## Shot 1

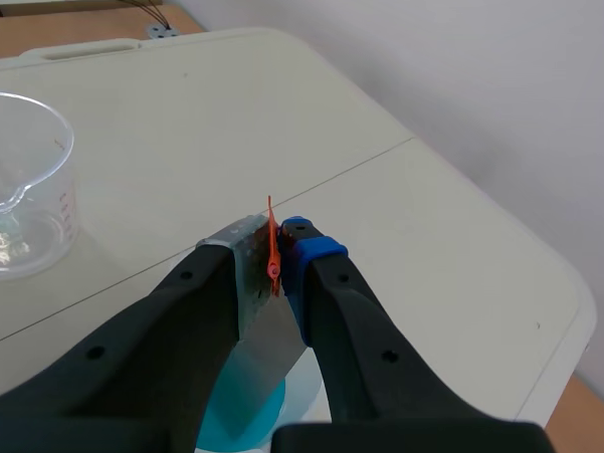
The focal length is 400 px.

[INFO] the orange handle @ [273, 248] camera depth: 0.123 metres
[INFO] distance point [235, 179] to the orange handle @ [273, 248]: 0.247 metres
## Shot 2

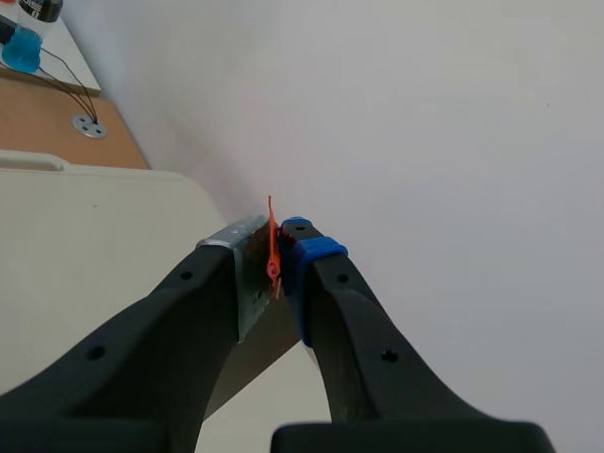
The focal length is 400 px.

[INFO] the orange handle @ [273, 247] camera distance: 0.126 metres
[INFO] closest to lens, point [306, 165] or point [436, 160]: point [436, 160]
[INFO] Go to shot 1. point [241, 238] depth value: 0.109 metres
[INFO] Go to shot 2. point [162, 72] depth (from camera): 0.909 metres
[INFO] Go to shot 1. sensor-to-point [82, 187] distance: 0.315 metres
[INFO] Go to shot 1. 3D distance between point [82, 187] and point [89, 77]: 0.141 metres
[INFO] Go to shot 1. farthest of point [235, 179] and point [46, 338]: point [235, 179]
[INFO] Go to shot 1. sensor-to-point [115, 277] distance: 0.274 metres
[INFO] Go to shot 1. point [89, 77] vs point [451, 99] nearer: point [89, 77]
